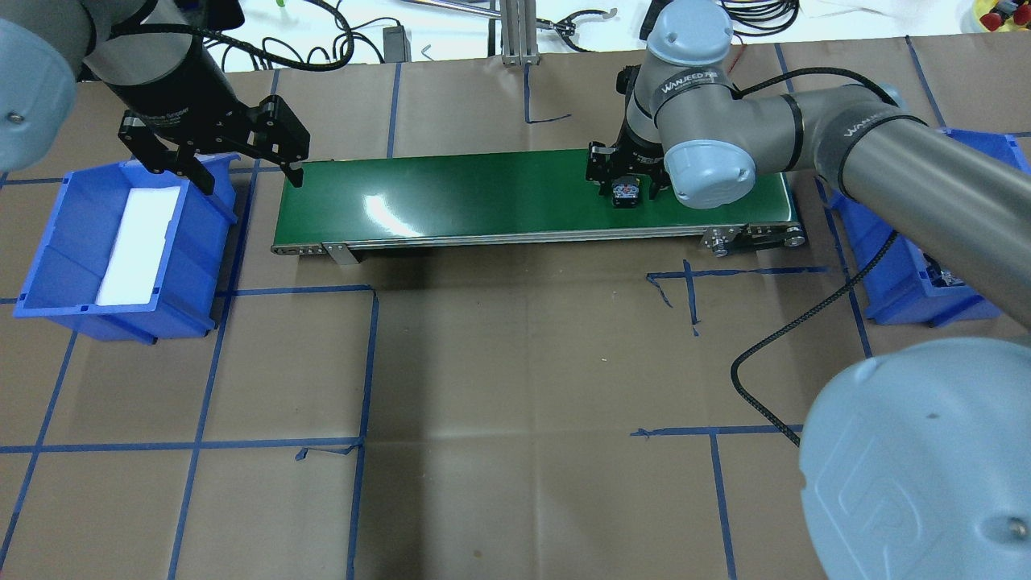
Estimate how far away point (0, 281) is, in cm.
93.9
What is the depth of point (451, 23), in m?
1.234
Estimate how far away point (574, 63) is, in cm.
106.0
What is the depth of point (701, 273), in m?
0.874
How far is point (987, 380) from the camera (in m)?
0.205
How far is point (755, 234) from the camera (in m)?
0.841
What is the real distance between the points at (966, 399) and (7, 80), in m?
0.425
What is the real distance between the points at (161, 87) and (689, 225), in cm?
66.9
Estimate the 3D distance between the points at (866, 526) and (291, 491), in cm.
72.7
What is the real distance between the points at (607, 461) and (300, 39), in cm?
109.7
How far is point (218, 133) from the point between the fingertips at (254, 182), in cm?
9.5
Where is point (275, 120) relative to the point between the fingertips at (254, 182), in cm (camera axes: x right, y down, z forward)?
6.3, -3.4, -9.6
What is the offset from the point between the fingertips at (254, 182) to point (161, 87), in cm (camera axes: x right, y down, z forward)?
0.5, -4.1, -15.6
